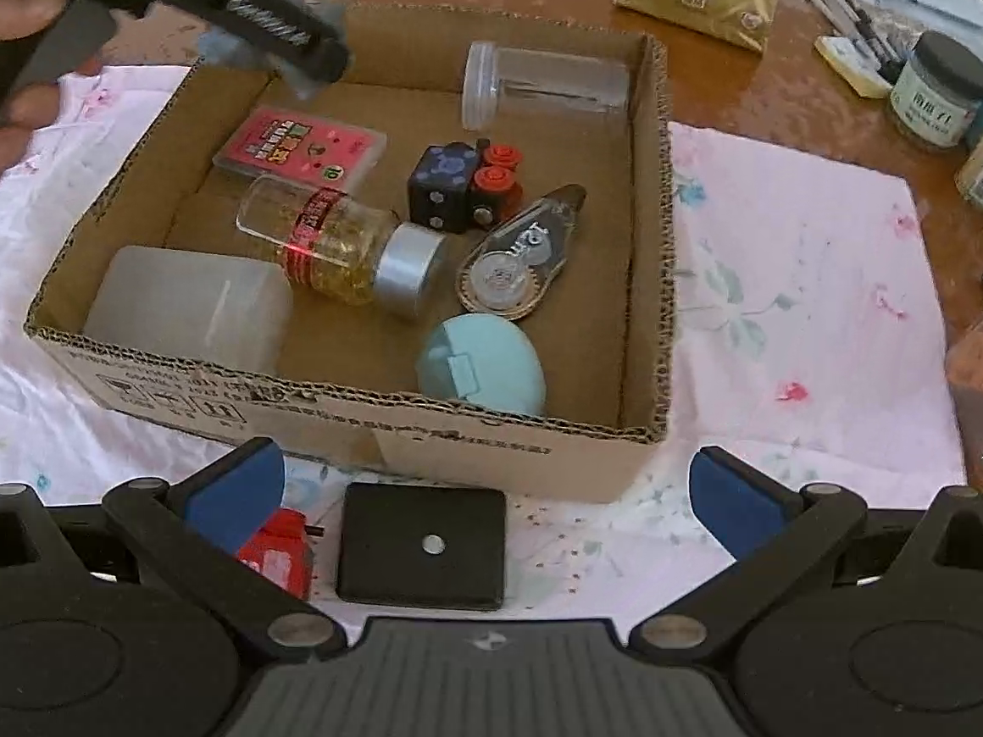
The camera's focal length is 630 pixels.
the spice bottle at column 347, row 250 aperture needed: 4.2 centimetres
3D dist the black cube toy at column 441, row 180 to the spice bottle at column 347, row 250: 6.3 centimetres
lens-to-cardboard box at column 342, row 402 distance: 19.8 centimetres
